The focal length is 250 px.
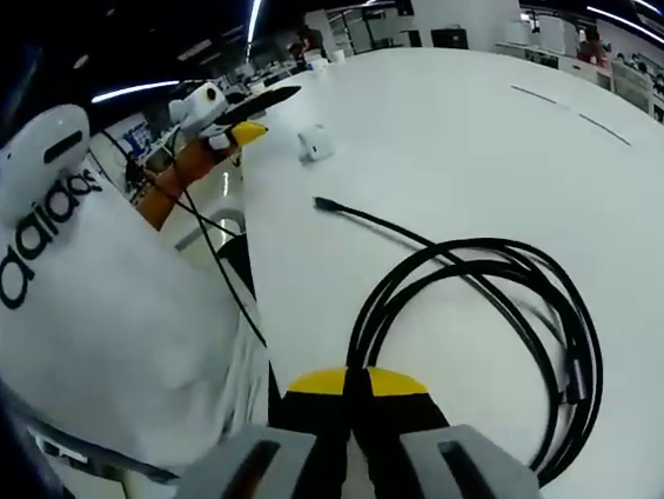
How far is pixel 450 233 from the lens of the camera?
16.4 cm

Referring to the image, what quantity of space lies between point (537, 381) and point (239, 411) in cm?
29.0

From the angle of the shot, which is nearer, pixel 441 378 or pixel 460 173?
pixel 441 378

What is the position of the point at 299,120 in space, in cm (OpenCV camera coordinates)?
(-7.5, -27.5, 47.9)

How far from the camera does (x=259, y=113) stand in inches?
13.93

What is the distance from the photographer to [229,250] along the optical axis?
1.398ft

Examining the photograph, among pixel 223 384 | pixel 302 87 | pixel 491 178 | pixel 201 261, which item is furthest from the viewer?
pixel 302 87

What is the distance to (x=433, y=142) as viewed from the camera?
255 mm

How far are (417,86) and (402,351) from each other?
0.551 metres

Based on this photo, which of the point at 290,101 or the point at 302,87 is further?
the point at 302,87

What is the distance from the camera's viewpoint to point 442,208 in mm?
183

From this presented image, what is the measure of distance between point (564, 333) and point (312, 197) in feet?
0.805

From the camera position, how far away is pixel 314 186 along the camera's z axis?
265mm

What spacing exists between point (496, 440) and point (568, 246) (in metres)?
0.142

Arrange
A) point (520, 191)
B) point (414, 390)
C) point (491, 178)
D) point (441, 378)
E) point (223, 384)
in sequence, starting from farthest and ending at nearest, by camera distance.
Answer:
point (223, 384) > point (491, 178) > point (520, 191) > point (441, 378) > point (414, 390)

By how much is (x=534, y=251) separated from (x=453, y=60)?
0.951 metres

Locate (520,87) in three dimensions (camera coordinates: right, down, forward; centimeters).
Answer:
(40.6, -37.8, 34.5)

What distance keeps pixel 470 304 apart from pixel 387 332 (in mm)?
53

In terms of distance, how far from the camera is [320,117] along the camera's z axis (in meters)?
0.448

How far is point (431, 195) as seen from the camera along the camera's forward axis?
7.73 inches

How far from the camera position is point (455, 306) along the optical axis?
5.09 inches

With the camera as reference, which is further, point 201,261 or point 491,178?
point 201,261

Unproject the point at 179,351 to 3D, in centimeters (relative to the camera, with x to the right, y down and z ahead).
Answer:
(-16.5, 10.4, 21.1)
